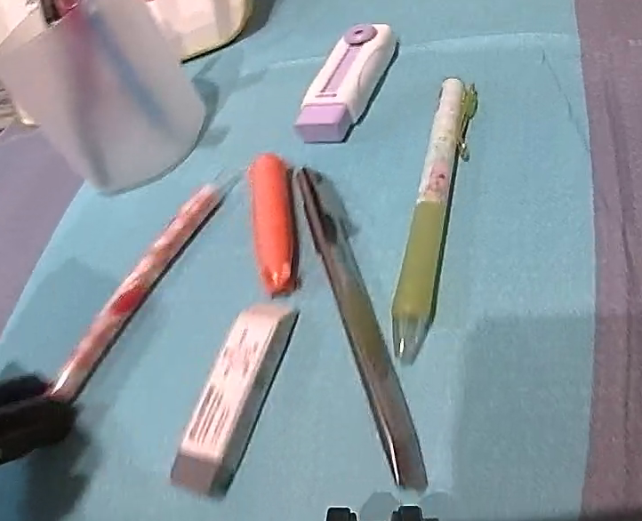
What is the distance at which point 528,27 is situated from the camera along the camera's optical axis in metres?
0.24

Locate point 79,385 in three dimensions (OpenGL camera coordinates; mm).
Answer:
(-93, -43, -190)

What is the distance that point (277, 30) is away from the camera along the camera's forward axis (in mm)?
318

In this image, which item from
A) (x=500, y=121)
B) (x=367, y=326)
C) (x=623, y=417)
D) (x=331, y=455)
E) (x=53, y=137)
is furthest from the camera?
(x=53, y=137)

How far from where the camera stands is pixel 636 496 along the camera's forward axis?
4.23 inches

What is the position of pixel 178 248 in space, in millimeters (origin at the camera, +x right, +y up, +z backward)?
(-57, 6, -217)

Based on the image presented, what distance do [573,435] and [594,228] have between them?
0.07 meters

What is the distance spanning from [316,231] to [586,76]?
134mm

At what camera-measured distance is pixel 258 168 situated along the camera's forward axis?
21.5 cm

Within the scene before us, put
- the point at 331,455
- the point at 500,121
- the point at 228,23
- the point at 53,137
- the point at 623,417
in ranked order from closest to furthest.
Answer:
1. the point at 623,417
2. the point at 331,455
3. the point at 500,121
4. the point at 53,137
5. the point at 228,23

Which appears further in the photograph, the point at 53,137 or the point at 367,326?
the point at 53,137

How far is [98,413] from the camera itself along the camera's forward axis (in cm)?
18.0

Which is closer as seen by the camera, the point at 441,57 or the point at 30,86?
the point at 30,86

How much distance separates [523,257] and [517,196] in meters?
0.03

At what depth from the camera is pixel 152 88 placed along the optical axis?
0.23 m

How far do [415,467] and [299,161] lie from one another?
0.14m

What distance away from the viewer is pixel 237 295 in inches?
7.52

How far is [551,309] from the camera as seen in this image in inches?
5.82

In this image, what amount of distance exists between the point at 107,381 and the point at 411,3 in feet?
0.83

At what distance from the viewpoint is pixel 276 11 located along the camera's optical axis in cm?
34.0

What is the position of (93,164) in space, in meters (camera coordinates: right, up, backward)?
(-0.110, 0.051, -0.250)

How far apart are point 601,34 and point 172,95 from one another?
0.668ft

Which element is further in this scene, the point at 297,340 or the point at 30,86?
the point at 30,86
